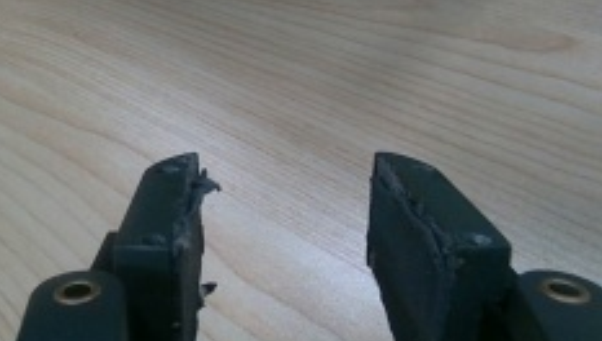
How long would a straight line from point (368, 99) to point (47, 143) be?
Options: 261 millimetres | 120 millimetres
Answer: 120 millimetres
How long would a straight line from point (368, 68) to point (218, 326) be?
Options: 602 millimetres | 96 millimetres | 327 millimetres | 177 millimetres
Answer: 96 millimetres
How long would a straight line from point (344, 207) to point (360, 21) be?
Options: 151 millimetres | 72 millimetres
Answer: 72 millimetres
Could you estimate how far point (344, 207) is from the camera?
Options: 90 millimetres | 169 millimetres | 315 millimetres
Answer: 169 millimetres
distance camera point (47, 143)
Options: 205 millimetres | 96 millimetres | 436 millimetres
Answer: 205 millimetres
point (218, 326) vs point (368, 68), which is further away
Options: point (218, 326) | point (368, 68)
Answer: point (368, 68)
